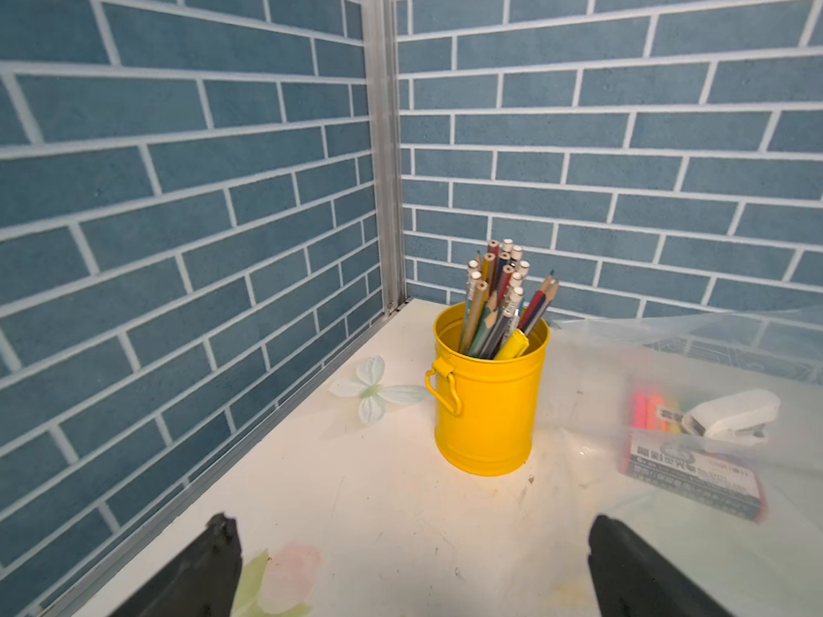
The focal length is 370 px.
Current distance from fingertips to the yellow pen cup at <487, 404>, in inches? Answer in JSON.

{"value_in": 7.6}

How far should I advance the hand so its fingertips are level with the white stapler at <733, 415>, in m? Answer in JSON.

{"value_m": 0.215}

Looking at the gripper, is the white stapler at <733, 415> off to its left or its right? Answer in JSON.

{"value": "right"}

